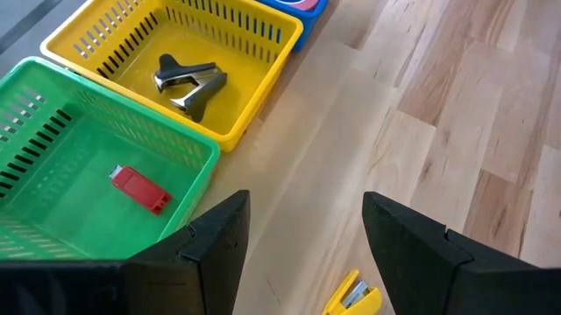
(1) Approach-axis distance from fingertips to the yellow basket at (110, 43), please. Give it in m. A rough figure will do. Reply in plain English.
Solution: That'd be 0.16 m.
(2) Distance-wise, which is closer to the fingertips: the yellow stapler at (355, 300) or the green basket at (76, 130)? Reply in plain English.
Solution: The yellow stapler is closer.
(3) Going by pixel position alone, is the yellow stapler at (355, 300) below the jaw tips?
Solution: Yes.
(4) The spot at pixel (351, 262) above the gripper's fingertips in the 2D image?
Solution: No.
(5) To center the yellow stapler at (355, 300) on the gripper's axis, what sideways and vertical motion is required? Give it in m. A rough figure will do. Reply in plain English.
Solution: To line the gripper up with the yellow stapler at (355, 300) in its own frame, it should move 0.04 m to the right and 0.10 m down.
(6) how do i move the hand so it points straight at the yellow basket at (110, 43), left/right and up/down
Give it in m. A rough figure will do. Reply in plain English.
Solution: Shift 0.15 m to the left and 0.07 m up.
